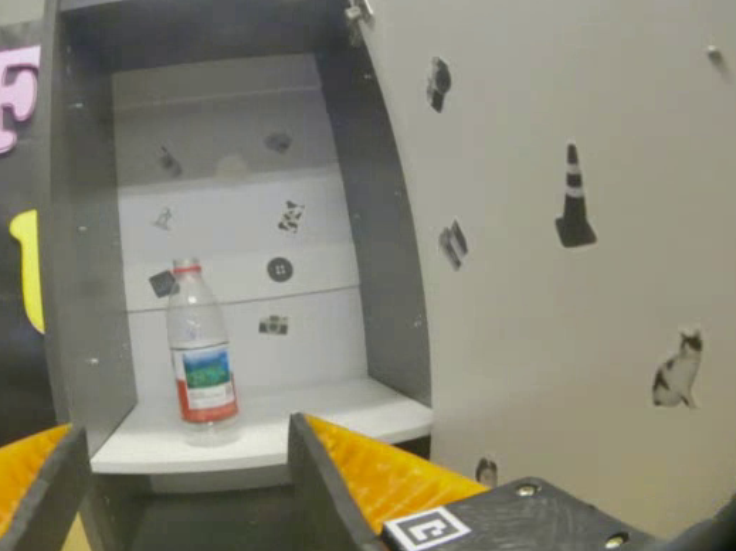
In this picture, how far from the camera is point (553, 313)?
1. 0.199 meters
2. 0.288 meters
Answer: 2. 0.288 meters
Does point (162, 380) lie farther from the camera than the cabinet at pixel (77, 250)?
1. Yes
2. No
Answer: 1. Yes
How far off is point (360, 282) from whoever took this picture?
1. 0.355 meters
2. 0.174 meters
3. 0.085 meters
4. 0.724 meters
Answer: 4. 0.724 meters
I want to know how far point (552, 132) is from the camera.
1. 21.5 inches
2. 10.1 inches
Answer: 2. 10.1 inches
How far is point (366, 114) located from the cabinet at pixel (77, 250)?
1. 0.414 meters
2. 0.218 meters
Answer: 1. 0.414 meters
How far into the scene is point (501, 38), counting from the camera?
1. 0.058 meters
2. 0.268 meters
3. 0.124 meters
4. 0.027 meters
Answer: 2. 0.268 meters
